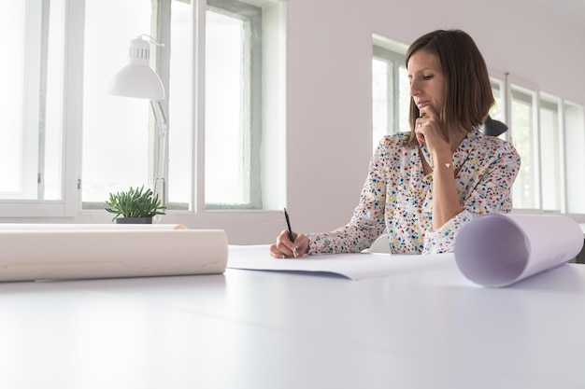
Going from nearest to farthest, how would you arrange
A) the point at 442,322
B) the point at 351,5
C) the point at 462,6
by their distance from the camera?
the point at 442,322 < the point at 351,5 < the point at 462,6

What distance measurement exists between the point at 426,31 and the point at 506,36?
4.50 feet

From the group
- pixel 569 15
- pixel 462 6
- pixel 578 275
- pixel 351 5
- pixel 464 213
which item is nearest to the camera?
pixel 578 275

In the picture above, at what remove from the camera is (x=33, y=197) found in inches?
86.1

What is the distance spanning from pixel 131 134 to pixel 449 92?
1508 millimetres

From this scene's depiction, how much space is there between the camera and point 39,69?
2.19 metres

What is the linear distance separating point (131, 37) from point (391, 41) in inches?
78.4

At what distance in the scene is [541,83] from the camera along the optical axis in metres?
5.62

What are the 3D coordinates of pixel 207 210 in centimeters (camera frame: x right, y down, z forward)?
(-43, 8, 281)

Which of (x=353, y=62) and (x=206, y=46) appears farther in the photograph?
(x=353, y=62)

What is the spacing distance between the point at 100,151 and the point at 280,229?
1120mm

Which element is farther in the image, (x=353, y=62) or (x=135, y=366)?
(x=353, y=62)

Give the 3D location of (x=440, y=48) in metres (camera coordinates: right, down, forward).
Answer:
(0.45, -0.44, 1.66)

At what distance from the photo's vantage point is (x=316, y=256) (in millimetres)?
1173

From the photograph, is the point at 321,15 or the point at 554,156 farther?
the point at 554,156

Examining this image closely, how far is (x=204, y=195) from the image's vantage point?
2.77 m

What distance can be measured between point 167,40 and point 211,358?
2.65m

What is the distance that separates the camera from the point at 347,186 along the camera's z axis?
3484 millimetres

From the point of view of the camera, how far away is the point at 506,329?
1.19 ft

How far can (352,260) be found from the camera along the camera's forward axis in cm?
92

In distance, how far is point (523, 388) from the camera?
0.77ft

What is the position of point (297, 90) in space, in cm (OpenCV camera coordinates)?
(3, -60, 318)

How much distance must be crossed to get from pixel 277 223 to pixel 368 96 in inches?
45.5
